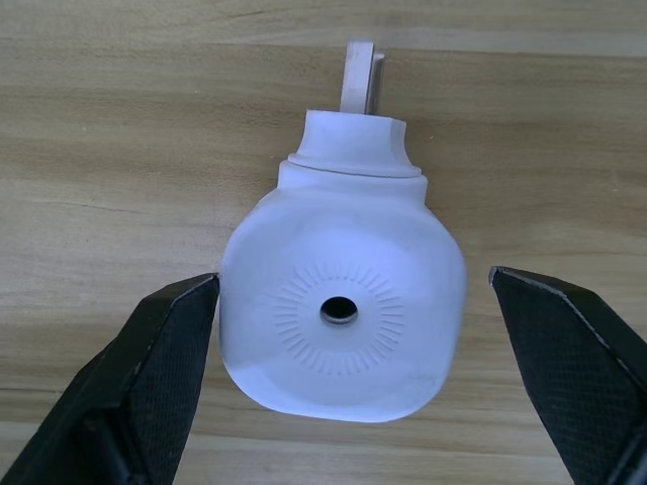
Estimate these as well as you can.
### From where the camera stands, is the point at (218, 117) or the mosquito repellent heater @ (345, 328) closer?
the mosquito repellent heater @ (345, 328)

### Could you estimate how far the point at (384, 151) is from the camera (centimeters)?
8.6 cm

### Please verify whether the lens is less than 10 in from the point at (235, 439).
yep

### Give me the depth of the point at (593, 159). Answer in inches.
4.3 in

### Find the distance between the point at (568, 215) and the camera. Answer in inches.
4.5 in

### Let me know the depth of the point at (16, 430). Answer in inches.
5.9 in

